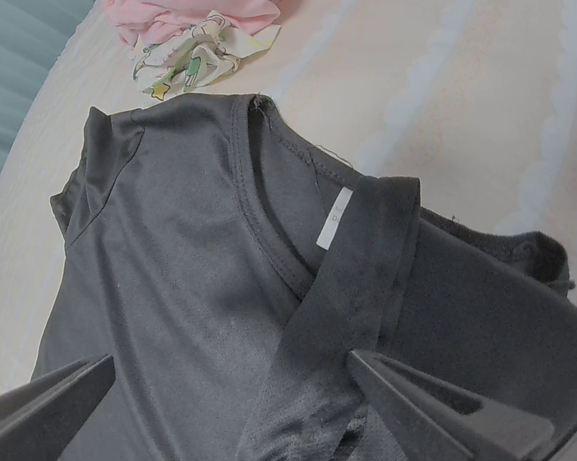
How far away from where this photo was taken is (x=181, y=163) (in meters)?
0.172

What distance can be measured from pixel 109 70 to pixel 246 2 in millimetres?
304

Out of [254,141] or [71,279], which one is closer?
[254,141]

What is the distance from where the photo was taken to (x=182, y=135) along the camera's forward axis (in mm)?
176

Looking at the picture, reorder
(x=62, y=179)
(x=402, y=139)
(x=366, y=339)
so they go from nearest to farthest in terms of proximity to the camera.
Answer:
1. (x=366, y=339)
2. (x=402, y=139)
3. (x=62, y=179)

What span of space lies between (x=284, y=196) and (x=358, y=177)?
4.1 centimetres

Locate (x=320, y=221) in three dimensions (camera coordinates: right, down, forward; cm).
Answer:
(1.6, -0.5, 13.4)

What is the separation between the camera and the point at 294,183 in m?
0.142

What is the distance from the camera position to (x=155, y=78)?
176 millimetres

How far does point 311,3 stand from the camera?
0.556ft

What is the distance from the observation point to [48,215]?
0.889 feet

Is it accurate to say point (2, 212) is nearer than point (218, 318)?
No

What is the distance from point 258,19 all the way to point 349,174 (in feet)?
0.482

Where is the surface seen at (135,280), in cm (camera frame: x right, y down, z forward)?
(-11.5, 3.9, 16.9)

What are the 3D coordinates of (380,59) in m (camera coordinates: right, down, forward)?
(0.061, -0.103, 0.140)

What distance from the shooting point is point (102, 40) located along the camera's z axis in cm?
36.4

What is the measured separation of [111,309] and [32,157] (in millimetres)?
550

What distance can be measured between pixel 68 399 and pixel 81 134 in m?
0.385

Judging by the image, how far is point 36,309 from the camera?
0.237 meters

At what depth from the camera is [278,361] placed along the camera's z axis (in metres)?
0.107

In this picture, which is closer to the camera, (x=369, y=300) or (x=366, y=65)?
(x=369, y=300)

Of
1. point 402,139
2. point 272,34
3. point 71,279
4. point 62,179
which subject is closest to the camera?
point 402,139

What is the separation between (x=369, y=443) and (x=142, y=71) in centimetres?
30.4
